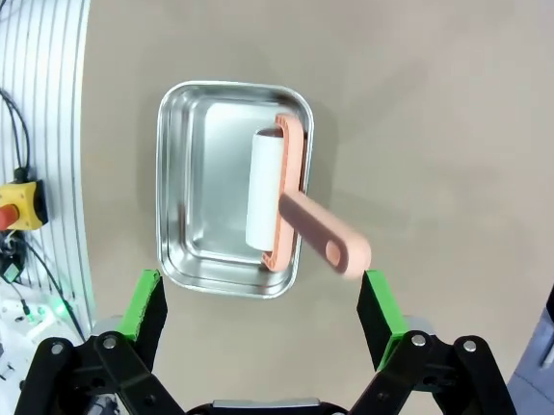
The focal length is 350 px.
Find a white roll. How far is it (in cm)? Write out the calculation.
Location: (267, 145)
Edge pixels: (259, 249), (268, 130)
Span in pixels = sqrt((268 - 259)^2 + (249 - 130)^2) = 119 px
Actual span: about 10.3 cm
Distance = focal length * actual span / span in pixels = 350 * 10.3 / 119 = 30.3 cm
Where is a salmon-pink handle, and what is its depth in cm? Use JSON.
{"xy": [344, 248], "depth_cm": 18.3}
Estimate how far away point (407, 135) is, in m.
0.315
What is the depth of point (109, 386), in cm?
8.4
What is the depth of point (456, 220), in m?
0.328
